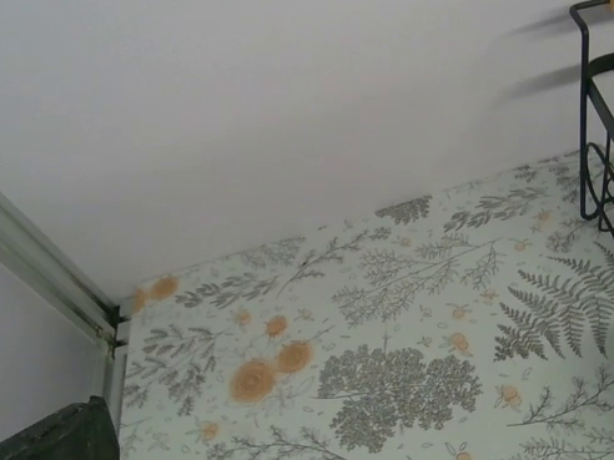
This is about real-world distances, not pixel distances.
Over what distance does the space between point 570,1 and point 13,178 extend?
0.475m

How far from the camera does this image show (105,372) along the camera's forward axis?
55.6 centimetres

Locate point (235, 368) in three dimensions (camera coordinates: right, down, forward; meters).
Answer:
(-0.062, 0.122, 0.482)

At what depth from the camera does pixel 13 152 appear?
450 millimetres

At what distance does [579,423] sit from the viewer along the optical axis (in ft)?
1.194

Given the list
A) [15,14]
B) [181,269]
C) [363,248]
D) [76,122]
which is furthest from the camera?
[181,269]

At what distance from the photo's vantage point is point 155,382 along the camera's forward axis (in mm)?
497

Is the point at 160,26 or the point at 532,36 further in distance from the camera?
the point at 532,36

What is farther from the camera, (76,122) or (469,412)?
(76,122)

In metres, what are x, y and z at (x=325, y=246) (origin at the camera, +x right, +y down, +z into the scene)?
(0.019, 0.016, 0.545)

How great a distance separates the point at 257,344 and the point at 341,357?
0.264 ft

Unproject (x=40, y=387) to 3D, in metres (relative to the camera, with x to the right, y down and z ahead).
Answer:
(-0.231, 0.137, 0.487)

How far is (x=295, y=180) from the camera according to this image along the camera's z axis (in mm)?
510

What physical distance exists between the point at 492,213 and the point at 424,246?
2.87 inches

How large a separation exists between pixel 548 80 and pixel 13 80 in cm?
42.8

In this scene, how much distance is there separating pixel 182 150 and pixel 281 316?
0.564 feet

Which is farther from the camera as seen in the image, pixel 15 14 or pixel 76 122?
pixel 76 122

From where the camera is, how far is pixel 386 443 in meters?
0.398

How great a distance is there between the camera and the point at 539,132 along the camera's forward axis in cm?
50.3

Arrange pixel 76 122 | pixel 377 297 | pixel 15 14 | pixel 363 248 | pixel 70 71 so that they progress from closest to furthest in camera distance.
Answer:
pixel 15 14 < pixel 70 71 < pixel 76 122 < pixel 377 297 < pixel 363 248

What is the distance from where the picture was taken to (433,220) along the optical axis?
0.524 meters

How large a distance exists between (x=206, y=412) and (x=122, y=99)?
262 mm

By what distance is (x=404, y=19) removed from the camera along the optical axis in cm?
40.4
